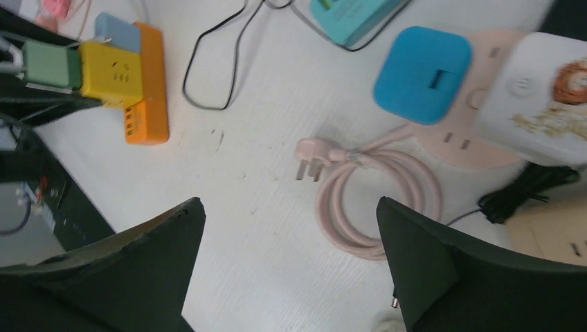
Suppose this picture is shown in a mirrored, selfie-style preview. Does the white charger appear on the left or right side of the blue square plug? Left
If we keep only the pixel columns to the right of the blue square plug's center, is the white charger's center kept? Yes
